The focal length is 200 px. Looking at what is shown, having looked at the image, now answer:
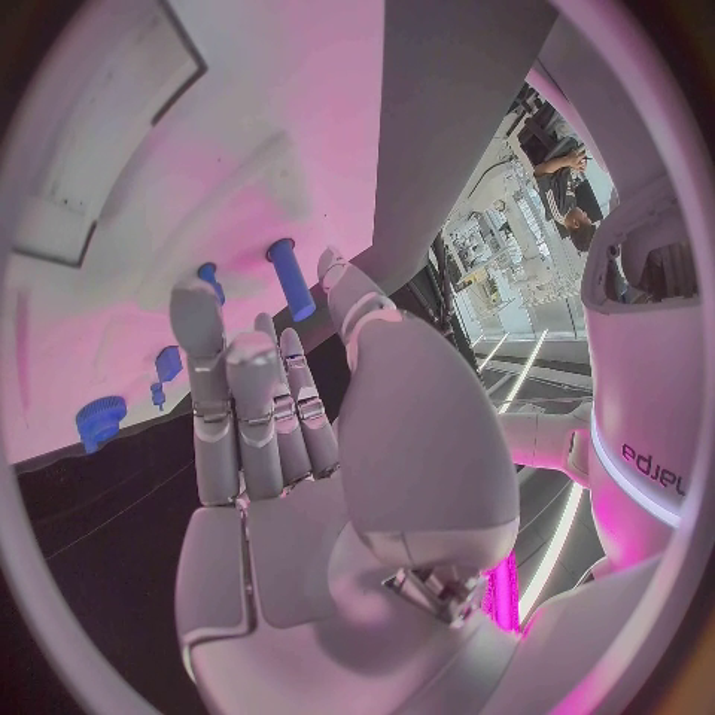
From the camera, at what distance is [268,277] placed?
0.150 meters

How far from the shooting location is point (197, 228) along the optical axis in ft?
0.232

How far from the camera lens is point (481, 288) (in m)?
3.046

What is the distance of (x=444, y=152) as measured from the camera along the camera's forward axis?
0.416ft

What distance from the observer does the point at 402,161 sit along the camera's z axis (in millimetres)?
120

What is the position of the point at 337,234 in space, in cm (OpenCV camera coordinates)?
(-1.2, -8.4, 16.1)

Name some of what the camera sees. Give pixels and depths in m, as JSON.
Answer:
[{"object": "upright cylindrical peg", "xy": [291, 277], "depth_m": 0.119}]

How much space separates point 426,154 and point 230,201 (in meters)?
0.144

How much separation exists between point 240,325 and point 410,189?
0.199 metres

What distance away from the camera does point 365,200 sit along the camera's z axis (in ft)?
0.461

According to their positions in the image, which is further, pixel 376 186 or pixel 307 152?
pixel 376 186

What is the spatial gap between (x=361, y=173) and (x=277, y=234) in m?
0.063

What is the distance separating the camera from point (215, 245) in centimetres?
8.6

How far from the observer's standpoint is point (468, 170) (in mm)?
167

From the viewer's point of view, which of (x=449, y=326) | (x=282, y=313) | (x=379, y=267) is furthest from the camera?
(x=449, y=326)

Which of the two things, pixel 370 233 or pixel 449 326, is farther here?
pixel 449 326

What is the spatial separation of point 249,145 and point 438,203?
0.235m

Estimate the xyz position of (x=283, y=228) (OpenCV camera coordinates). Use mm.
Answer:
(-42, -65, 114)
